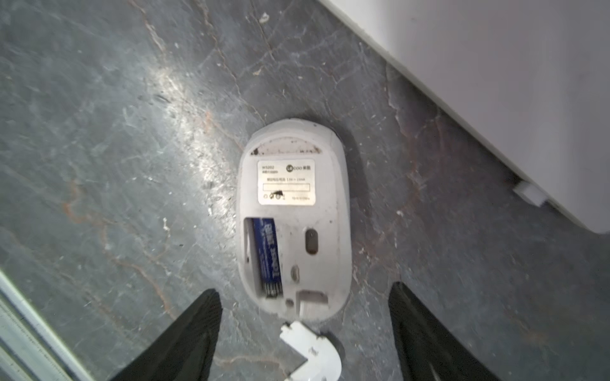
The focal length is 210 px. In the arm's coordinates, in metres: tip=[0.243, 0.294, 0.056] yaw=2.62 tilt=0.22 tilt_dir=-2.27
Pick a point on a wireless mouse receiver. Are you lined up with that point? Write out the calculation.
Wireless mouse receiver: pixel (529, 193)
Where the gripper would land: (301, 296)
Gap right in the picture ≈ 0.132 m
Gap up in the picture ≈ 0.038 m
Picture right, in the arm's axes = (cos(yaw), sin(yaw)) = (cos(2.62), sin(2.62)) = (-0.867, 0.498)
Picture up, in the arm's axes = (-sin(yaw), cos(yaw)) = (-0.498, -0.867)
Move = gap right × picture right + gap up × picture up = 0.132 × (-0.867, 0.498) + 0.038 × (-0.498, -0.867) = (-0.133, 0.033) m
Goal = tip + move = (0.243, 0.294) + (-0.133, 0.033) = (0.110, 0.327) m
Length of the move = √((-0.133)² + 0.033²) = 0.137 m
Lined up (within 0.02 m)? 0.137 ≥ 0.02, so no
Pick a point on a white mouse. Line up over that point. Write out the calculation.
White mouse: pixel (294, 211)
Where the gripper would land: (301, 296)
Gap right in the picture ≈ -0.004 m
Gap up in the picture ≈ 0.038 m
Picture right, in the arm's axes = (cos(yaw), sin(yaw)) = (cos(2.62), sin(2.62)) = (-0.867, 0.498)
Picture up, in the arm's axes = (-sin(yaw), cos(yaw)) = (-0.498, -0.867)
Move = gap right × picture right + gap up × picture up = -0.004 × (-0.867, 0.498) + 0.038 × (-0.498, -0.867) = (-0.015, -0.035) m
Goal = tip + move = (0.243, 0.294) + (-0.015, -0.035) = (0.228, 0.259) m
Length of the move = √((-0.015)² + (-0.035)²) = 0.038 m
Lined up before the move (within 0.02 m)? 0.038 ≥ 0.02, so no
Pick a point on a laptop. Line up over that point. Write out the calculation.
Laptop: pixel (495, 83)
Where the gripper would land: (301, 296)
Gap right in the picture ≈ 0.097 m
Gap up in the picture ≈ 0.093 m
Picture right, in the arm's axes = (cos(yaw), sin(yaw)) = (cos(2.62), sin(2.62)) = (-0.867, 0.498)
Picture up, in the arm's axes = (-sin(yaw), cos(yaw)) = (-0.498, -0.867)
Move = gap right × picture right + gap up × picture up = 0.097 × (-0.867, 0.498) + 0.093 × (-0.498, -0.867) = (-0.130, -0.032) m
Goal = tip + move = (0.243, 0.294) + (-0.130, -0.032) = (0.113, 0.262) m
Length of the move = √((-0.130)² + (-0.032)²) = 0.134 m
Lined up before the move (within 0.02 m)? 0.134 ≥ 0.02, so no
